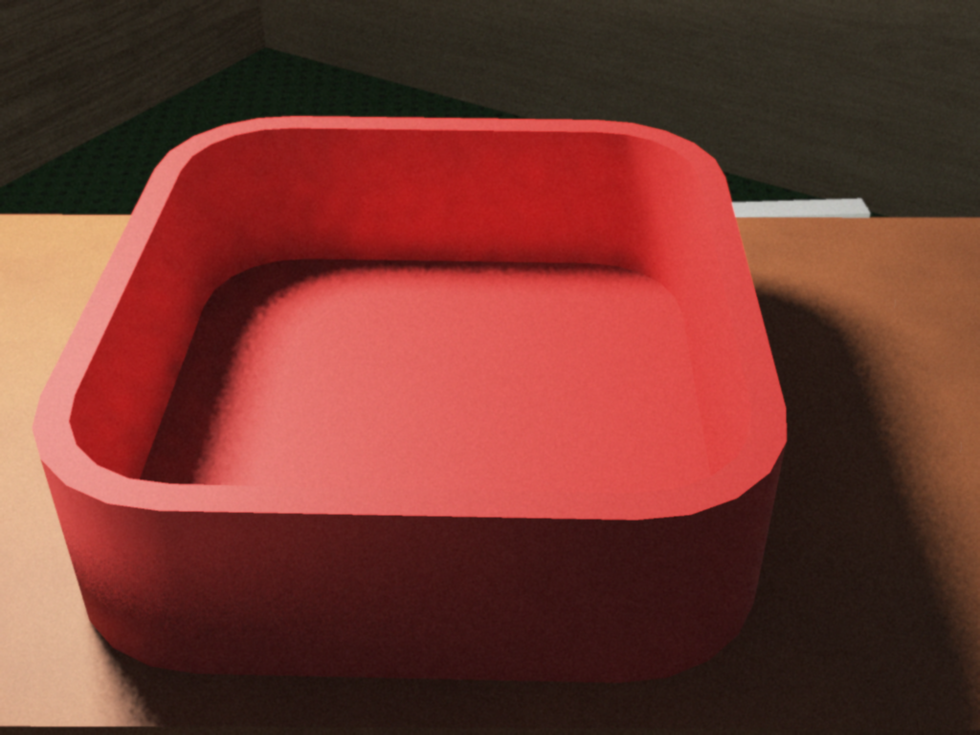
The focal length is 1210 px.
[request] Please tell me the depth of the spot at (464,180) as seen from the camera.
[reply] 357 millimeters.
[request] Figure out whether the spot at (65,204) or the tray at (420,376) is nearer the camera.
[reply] The tray at (420,376).
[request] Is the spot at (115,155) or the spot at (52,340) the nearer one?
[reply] The spot at (52,340).
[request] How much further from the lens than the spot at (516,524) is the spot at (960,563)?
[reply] 54 millimeters.
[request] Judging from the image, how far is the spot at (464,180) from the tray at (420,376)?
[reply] 65 millimeters.
